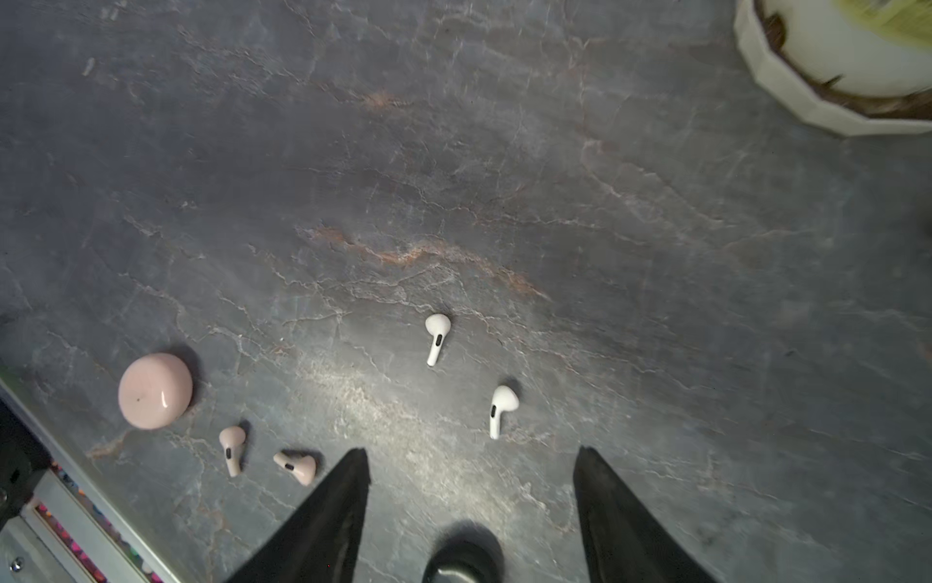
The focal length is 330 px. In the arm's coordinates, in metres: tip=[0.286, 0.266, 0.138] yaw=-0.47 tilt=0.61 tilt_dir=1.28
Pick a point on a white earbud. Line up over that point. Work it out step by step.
White earbud: pixel (503, 397)
Spot straight below the gripper: (492, 395)
Offset right in the picture ≈ 0.007 m
Offset up in the picture ≈ -0.001 m
Picture right, in the arm's axes = (cos(yaw), sin(yaw)) = (cos(-0.47), sin(-0.47)) = (0.892, -0.453)
Picture up, in the arm's axes = (-sin(yaw), cos(yaw)) = (0.453, 0.892)
Move = offset right × picture right + offset up × picture up = 0.007 × (0.892, -0.453) + (-0.001) × (0.453, 0.892) = (0.006, -0.004) m
Goal = tip + move = (0.286, 0.266) + (0.006, -0.004) = (0.292, 0.262) m
Length of the move = √(0.006² + (-0.004)²) = 0.007 m
Lined up to begin with (within 0.02 m)? 0.007 < 0.02, so yes
